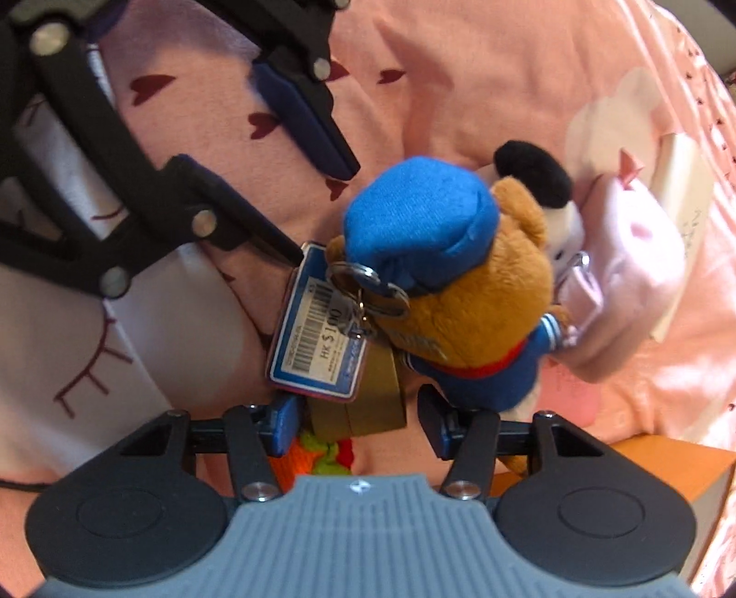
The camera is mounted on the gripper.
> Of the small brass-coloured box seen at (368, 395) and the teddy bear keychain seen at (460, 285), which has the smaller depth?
the teddy bear keychain
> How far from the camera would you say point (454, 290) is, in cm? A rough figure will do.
9 centimeters
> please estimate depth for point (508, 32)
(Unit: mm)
109 millimeters
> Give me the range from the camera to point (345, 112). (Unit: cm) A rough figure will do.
12 centimeters
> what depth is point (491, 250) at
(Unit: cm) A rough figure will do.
8 centimeters
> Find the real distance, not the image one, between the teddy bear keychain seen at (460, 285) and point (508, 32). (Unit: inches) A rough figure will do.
5 inches
